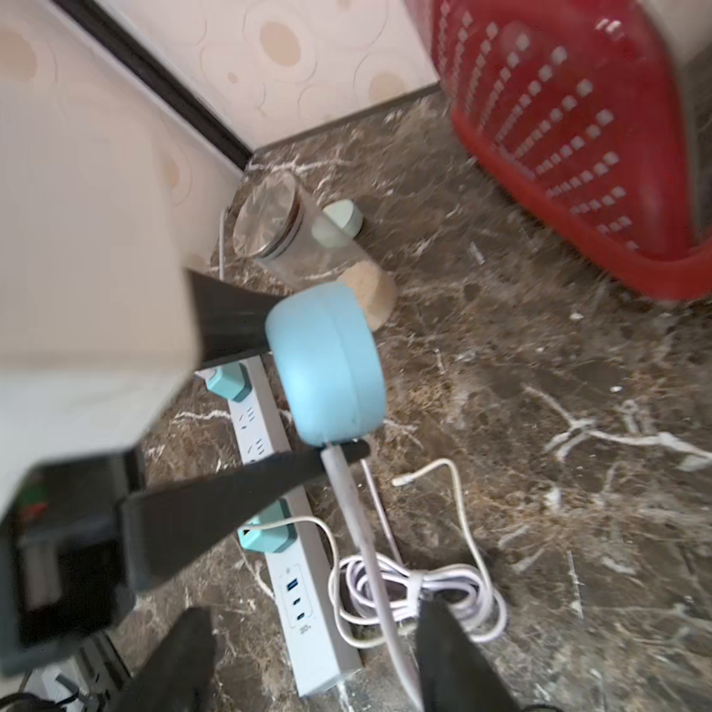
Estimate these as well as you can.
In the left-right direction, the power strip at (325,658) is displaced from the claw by 0.8cm to the right.
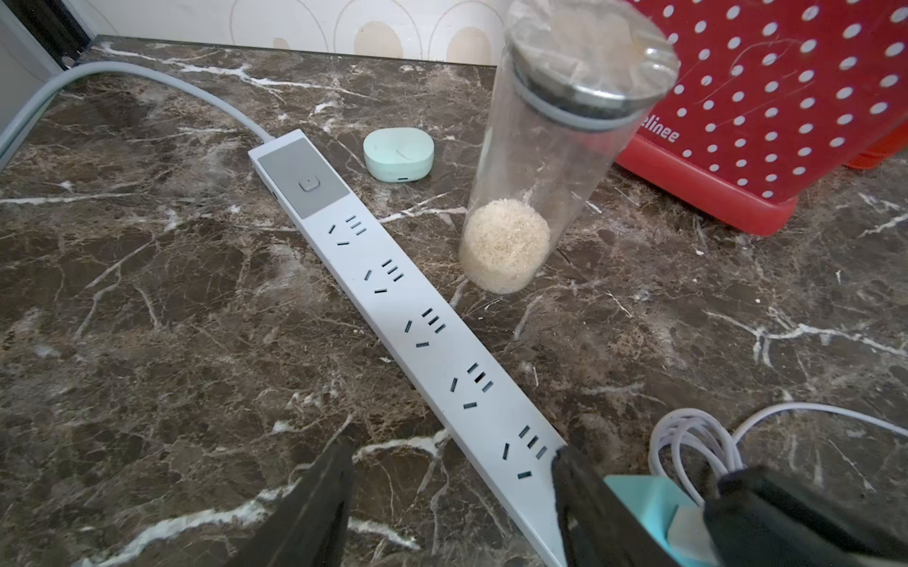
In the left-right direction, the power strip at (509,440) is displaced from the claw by 3.2cm to the right.
